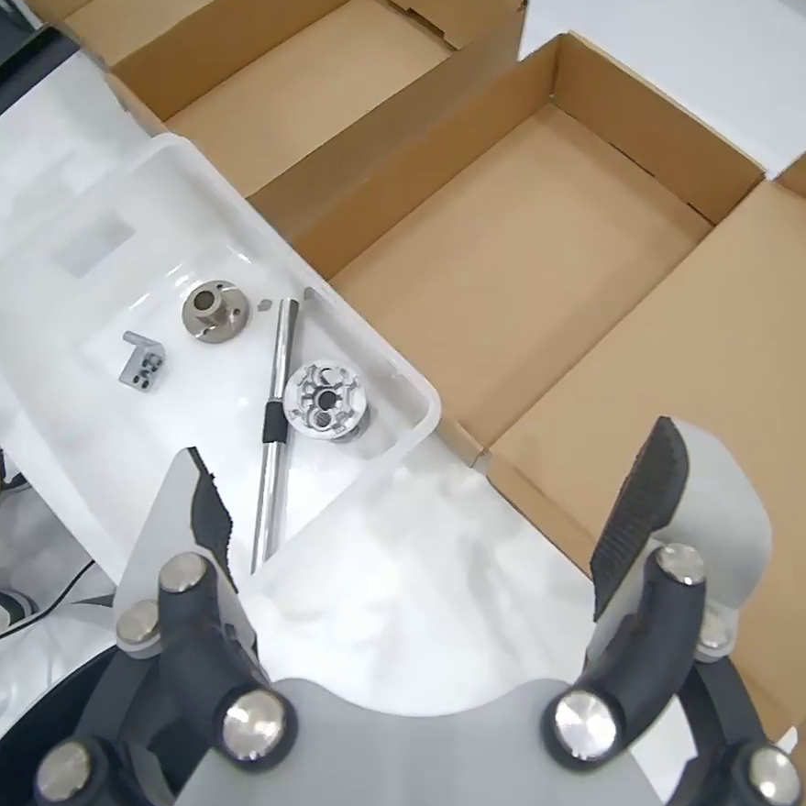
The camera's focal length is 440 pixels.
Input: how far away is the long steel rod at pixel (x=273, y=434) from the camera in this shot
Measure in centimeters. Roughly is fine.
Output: about 34cm
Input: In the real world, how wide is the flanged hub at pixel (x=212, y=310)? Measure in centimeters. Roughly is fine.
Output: about 5cm
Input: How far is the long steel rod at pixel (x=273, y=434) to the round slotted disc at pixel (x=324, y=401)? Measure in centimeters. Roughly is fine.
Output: about 5cm
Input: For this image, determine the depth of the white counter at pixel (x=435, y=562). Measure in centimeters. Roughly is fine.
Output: about 33cm
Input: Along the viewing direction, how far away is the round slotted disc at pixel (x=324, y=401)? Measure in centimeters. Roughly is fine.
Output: about 34cm
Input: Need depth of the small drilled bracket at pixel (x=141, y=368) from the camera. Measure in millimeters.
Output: about 351mm
